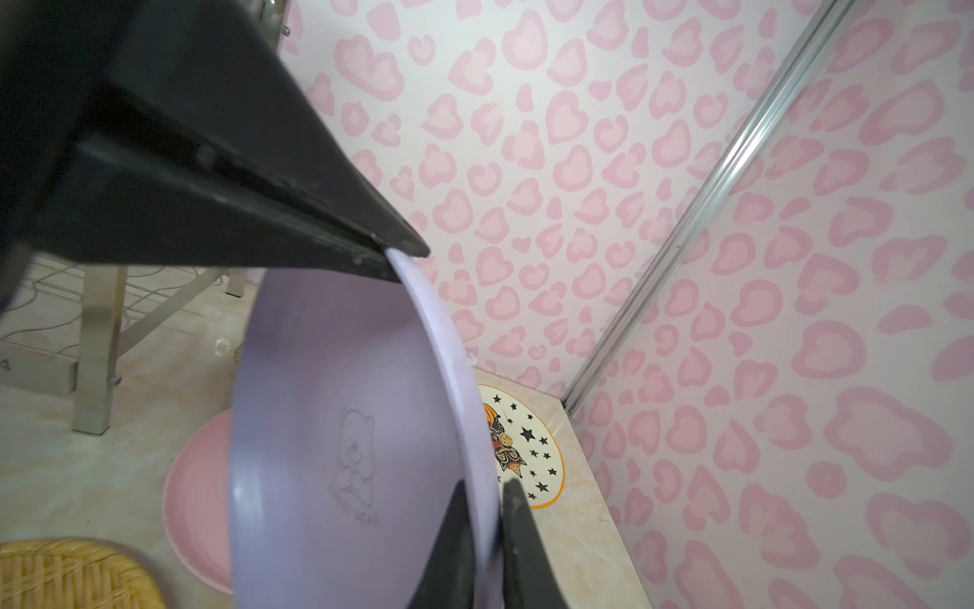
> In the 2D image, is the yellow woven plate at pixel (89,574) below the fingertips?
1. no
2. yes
2
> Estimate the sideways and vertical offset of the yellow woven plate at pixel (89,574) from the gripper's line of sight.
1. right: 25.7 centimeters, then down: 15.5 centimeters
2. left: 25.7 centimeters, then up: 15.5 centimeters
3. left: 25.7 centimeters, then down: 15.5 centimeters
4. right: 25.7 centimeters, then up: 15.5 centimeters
3
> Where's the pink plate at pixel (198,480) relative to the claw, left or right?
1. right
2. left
2
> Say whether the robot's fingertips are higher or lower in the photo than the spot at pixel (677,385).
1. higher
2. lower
2
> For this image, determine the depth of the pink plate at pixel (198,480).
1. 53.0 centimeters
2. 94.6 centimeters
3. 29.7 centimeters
3
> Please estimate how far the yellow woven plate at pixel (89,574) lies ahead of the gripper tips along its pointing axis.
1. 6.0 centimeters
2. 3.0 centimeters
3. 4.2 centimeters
1
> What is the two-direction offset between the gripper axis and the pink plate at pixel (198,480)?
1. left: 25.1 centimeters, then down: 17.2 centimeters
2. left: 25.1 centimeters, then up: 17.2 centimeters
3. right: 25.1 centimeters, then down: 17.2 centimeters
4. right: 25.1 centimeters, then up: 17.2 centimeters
1
